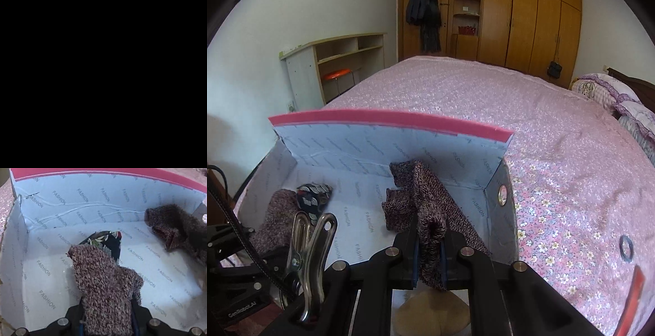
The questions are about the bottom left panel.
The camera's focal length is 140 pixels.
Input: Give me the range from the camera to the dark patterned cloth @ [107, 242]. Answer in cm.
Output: 12.7
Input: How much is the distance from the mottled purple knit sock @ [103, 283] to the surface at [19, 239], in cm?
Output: 9.7
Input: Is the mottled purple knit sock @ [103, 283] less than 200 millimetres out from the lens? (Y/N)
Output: Y.
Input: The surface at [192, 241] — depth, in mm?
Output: 152
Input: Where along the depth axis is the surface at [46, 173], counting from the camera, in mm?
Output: 110
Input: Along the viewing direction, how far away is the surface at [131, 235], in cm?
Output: 18.2
